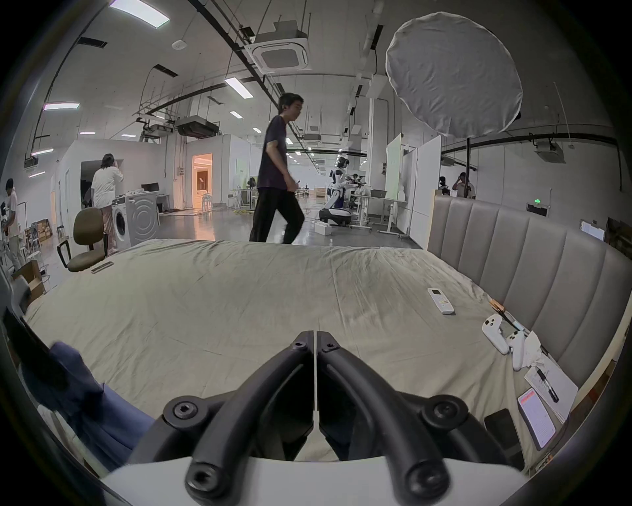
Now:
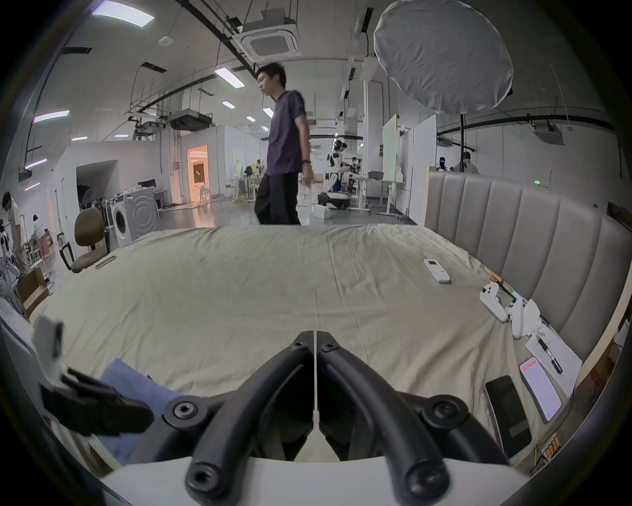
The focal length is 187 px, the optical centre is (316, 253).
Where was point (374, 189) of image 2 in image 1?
[375, 207]
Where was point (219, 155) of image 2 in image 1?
[223, 164]
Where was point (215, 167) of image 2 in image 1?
[219, 176]
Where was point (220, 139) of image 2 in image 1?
[225, 149]
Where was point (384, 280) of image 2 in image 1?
[389, 311]
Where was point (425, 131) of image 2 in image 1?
[429, 152]
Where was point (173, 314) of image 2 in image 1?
[171, 337]
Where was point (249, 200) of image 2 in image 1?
[250, 211]
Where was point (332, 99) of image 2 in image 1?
[338, 115]
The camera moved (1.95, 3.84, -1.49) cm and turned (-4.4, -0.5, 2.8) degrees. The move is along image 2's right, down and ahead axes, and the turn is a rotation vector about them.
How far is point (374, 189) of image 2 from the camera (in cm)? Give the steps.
In image 1: (375, 207)
Lens distortion: small
Corrected for the turn = (375, 207) rotated by (4.4, 0.5, -2.8) degrees = (375, 188)
Disparity in x = 375 − 374 = 1 px, too small to triangulate
Depth by eye ≈ 506.5 cm
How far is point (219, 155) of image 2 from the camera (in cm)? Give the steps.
In image 1: (223, 164)
Lens distortion: too large to triangulate
Depth by eye ≈ 580.9 cm
